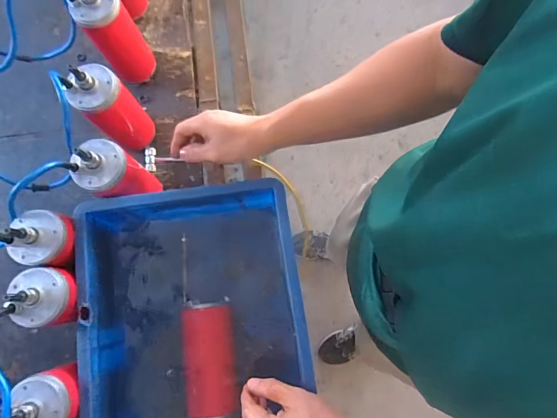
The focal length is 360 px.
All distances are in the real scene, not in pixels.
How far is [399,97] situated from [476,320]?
27.9cm

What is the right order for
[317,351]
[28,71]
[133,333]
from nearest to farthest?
[133,333]
[28,71]
[317,351]

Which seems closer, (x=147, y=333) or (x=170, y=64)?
(x=147, y=333)

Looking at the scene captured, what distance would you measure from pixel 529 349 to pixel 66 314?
51.7 centimetres

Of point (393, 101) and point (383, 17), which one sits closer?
point (393, 101)

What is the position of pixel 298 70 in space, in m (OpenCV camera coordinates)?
(0.088, -0.598, 1.578)

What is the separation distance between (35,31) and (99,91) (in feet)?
1.156

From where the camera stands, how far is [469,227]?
25.7 cm

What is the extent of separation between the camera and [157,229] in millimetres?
586

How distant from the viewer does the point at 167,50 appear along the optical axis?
2.355 feet

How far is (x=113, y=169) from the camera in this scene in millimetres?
492

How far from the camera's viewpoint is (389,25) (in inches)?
62.90

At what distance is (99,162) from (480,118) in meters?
0.445

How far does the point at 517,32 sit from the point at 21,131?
0.778m

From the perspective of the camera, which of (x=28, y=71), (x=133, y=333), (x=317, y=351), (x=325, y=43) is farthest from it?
(x=325, y=43)

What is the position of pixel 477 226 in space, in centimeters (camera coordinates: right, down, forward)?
(13.7, 1.2, 25.1)

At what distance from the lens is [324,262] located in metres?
1.357

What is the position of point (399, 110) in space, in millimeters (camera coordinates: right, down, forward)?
(150, -122, 452)

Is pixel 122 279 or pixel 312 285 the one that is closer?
pixel 122 279

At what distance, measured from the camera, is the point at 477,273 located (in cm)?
25.0

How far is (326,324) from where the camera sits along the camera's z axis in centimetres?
136.2

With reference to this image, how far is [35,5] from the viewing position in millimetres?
691

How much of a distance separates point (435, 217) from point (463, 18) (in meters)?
0.171
